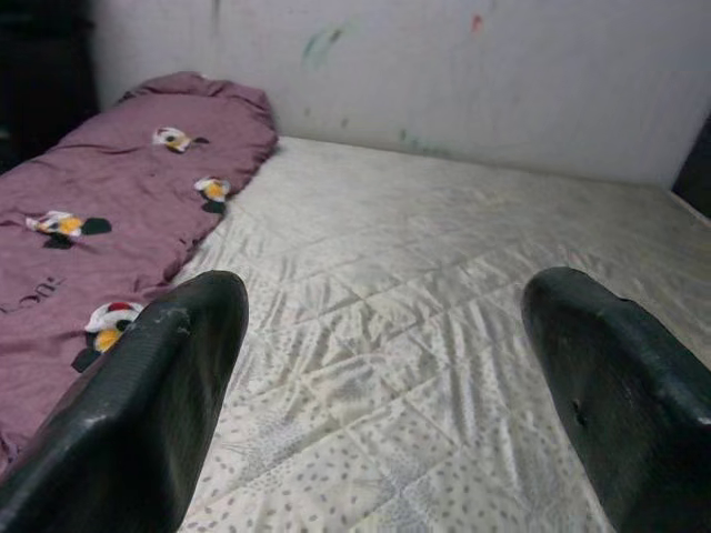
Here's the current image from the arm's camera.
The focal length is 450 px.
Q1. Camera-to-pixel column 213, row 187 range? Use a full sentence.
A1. In this image, the depth of pixel column 213, row 187 is roughly 95.6 centimetres.

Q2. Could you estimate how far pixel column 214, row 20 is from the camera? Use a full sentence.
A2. The distance from the camera to pixel column 214, row 20 is 128.9 centimetres.

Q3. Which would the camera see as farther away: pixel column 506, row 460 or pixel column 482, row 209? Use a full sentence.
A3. Of pixel column 506, row 460 and pixel column 482, row 209, the one farther from the camera is pixel column 482, row 209.

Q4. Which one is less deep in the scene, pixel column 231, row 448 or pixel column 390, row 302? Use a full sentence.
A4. Looking at pixel column 231, row 448 and pixel column 390, row 302, the camera sits closer to pixel column 231, row 448.

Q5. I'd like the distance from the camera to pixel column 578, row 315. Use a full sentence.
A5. Seen from the camera, pixel column 578, row 315 lies at a depth of 7.7 centimetres.

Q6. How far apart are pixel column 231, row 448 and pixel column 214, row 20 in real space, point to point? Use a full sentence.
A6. The Euclidean distance from pixel column 231, row 448 to pixel column 214, row 20 measures 122.7 centimetres.

